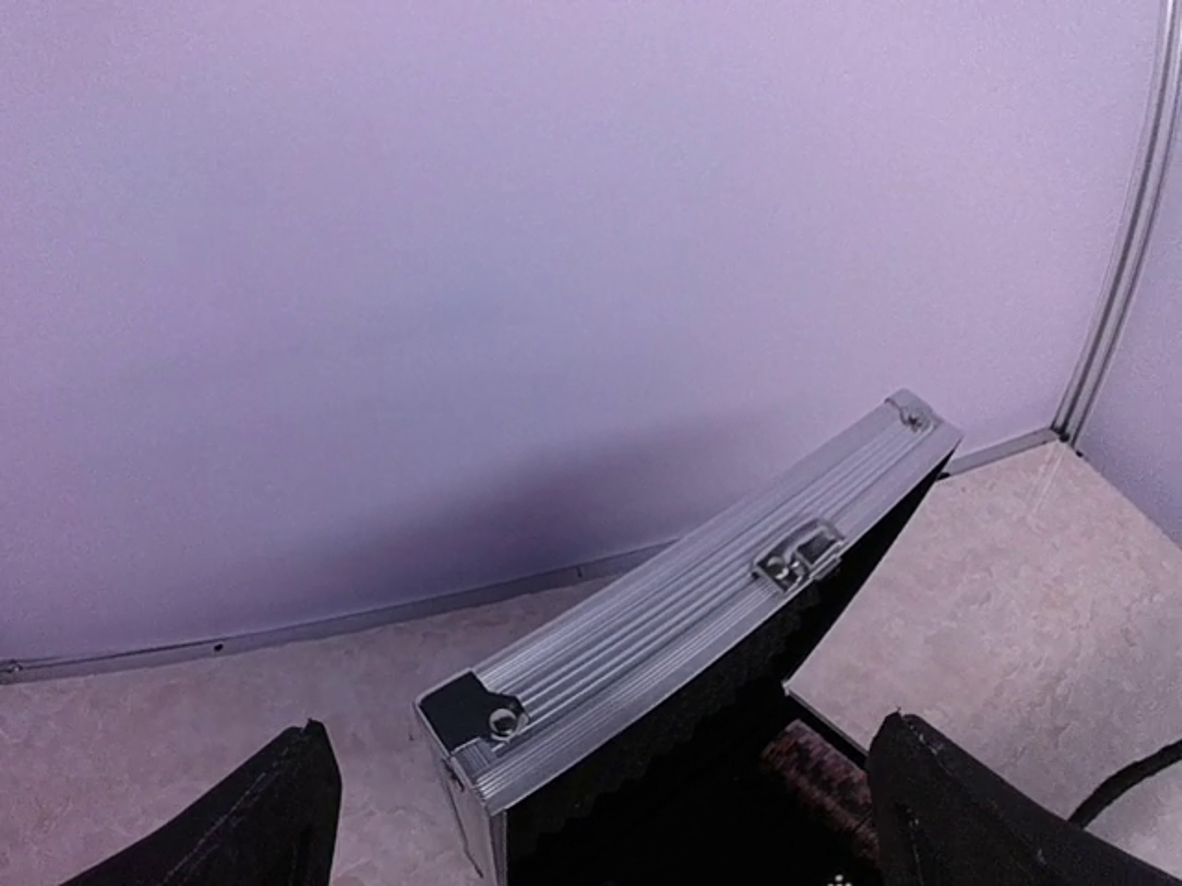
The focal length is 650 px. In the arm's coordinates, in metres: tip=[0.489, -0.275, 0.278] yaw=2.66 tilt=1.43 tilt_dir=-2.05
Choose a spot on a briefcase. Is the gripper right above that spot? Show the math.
Briefcase: pixel (560, 720)
Going straight down, the gripper lands: below the image
Gap right in the image ≈ -0.008 m
Gap up in the image ≈ 0.025 m
Image right, in the arm's axes = (cos(yaw), sin(yaw)) = (cos(2.66), sin(2.66)) = (-0.886, 0.463)
Image up, in the arm's axes = (-sin(yaw), cos(yaw)) = (-0.463, -0.886)
Move = gap right * image right + gap up * image up = -0.008 * (-0.886, 0.463) + 0.025 * (-0.463, -0.886) = (-0.004, -0.026) m
Goal = tip + move = (0.489, -0.275) + (-0.004, -0.026) = (0.485, -0.301) m
Length of the move = sqrt((-0.004)^2 + (-0.026)^2) = 0.026 m
Lined up (within 0.02 m)? 0.026 >= 0.02, so no
